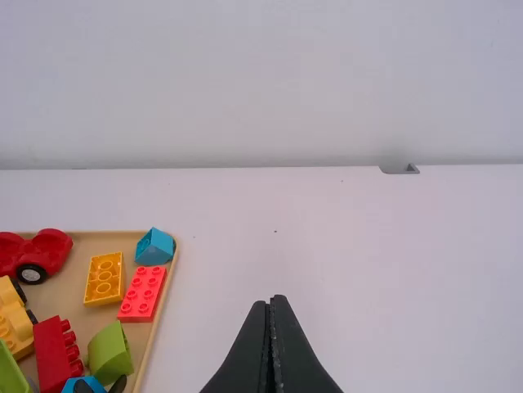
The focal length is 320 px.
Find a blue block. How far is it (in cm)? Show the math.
Location: (157, 246)
Edge pixels: (138, 243), (173, 254)
Span in pixels = √((173 − 138)² + (254 − 243)²) = 37 px
Physical span ≈ 4.3 cm
Depth = focal length × physical span / span in pixels = 320 × 4.3 / 37 = 37.2 cm
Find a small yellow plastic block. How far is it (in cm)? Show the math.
Location: (106, 277)
Edge pixels: (87, 279), (124, 279)
Span in pixels = 124 − 87 = 37 px
Physical span ≈ 3.7 cm
Depth = focal length × physical span / span in pixels = 320 × 3.7 / 37 = 32.0 cm
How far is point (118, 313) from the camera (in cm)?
29.5
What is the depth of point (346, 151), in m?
0.586
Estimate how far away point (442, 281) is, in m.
0.347
